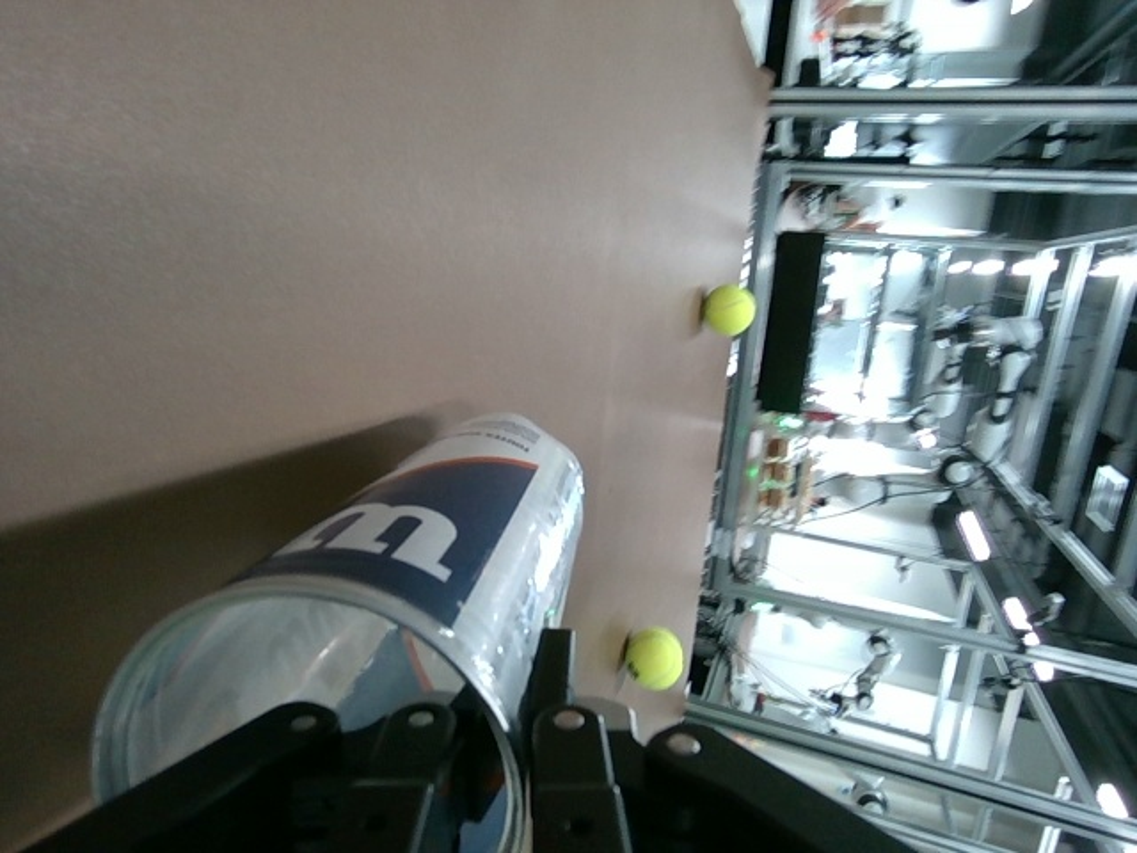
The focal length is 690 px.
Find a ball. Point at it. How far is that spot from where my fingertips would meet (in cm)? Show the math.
Where the fingertips would meet: at (530, 694), depth ≈ 16.4 cm
Ball: at (652, 658), depth ≈ 75.7 cm
Forward = object depth - fingertip depth = 75.7 - 16.4 = 59.3 cm
Right of the fingertips ≈ 9.7 cm
Down from the fingertips ≈ 18.5 cm
Straight-line distance = √(forward² + right² + down²) = √(59.3² + 9.7² + 18.5²) = 62.9 cm
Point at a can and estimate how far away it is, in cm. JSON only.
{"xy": [420, 594], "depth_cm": 13.3}
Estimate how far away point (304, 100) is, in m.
0.204
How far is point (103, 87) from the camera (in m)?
0.149
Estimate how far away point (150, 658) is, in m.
0.130
